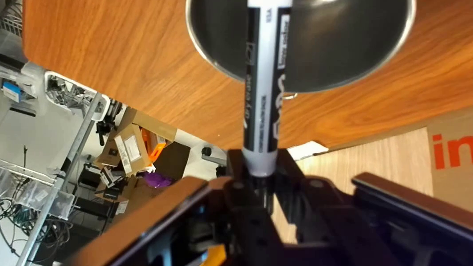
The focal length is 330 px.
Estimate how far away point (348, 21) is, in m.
0.184
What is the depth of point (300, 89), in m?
0.180
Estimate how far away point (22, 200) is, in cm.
123.8
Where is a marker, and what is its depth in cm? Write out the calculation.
Position in the image: (266, 88)
Edge pixels: (246, 73), (285, 76)
Apparent size = sqrt((285 - 246)^2 + (76 - 73)^2) = 39 px
Actual size ≈ 1.6 cm
Depth = focal length * actual size / apparent size = 330 * 1.6 / 39 = 13.5 cm
